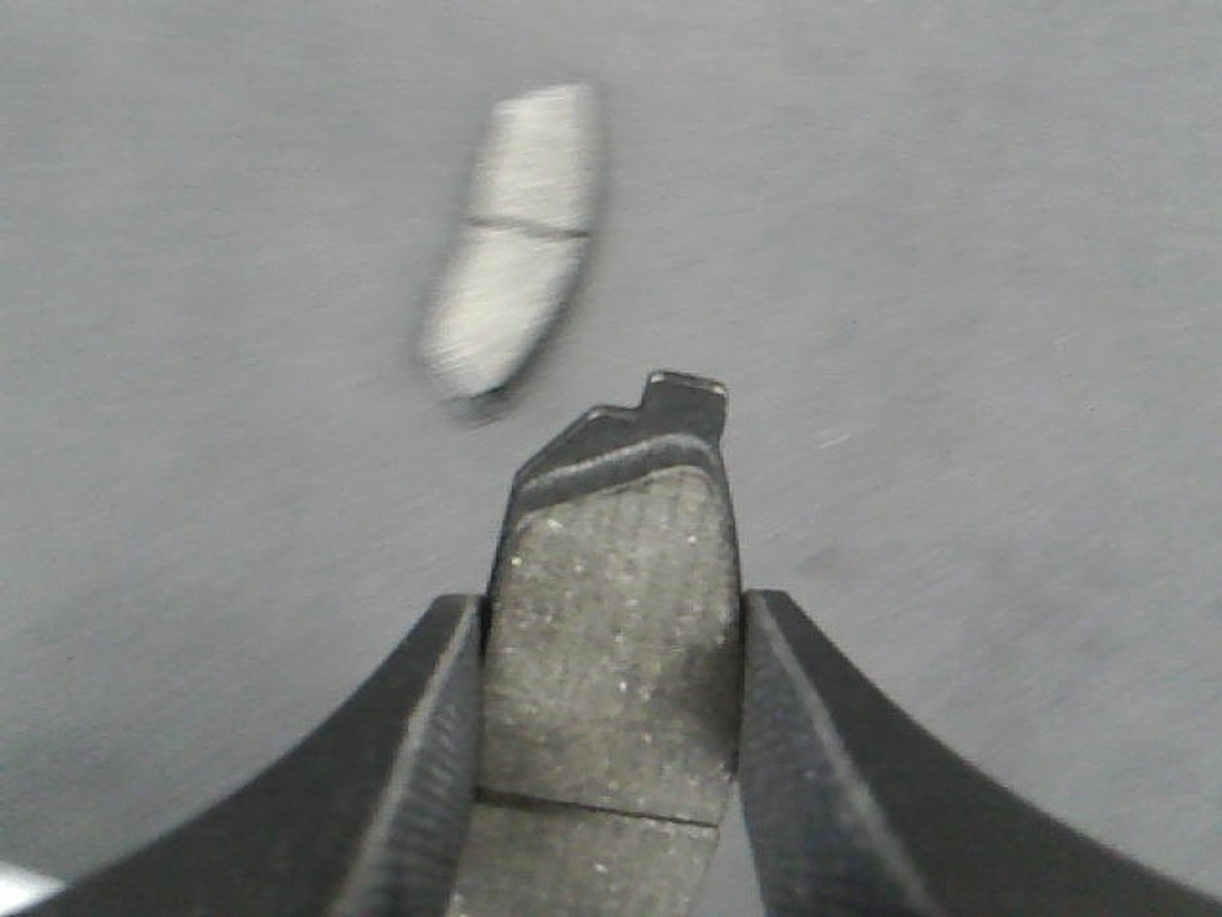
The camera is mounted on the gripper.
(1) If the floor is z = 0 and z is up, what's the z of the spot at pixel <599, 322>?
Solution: Its height is 0 millimetres.
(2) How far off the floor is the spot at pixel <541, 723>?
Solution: Its height is 181 millimetres.
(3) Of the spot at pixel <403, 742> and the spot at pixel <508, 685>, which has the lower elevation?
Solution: It's the spot at pixel <508, 685>.
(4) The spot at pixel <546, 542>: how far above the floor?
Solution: Its height is 183 millimetres.
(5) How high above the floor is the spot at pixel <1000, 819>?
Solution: Its height is 224 millimetres.
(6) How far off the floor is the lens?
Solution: It's 298 millimetres up.
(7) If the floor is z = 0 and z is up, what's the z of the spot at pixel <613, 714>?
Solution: Its height is 180 millimetres.
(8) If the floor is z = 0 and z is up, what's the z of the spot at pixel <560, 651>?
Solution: Its height is 181 millimetres.
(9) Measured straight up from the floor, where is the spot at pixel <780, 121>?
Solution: It's 0 millimetres up.
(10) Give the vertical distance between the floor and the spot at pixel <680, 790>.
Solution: Its height is 177 millimetres.
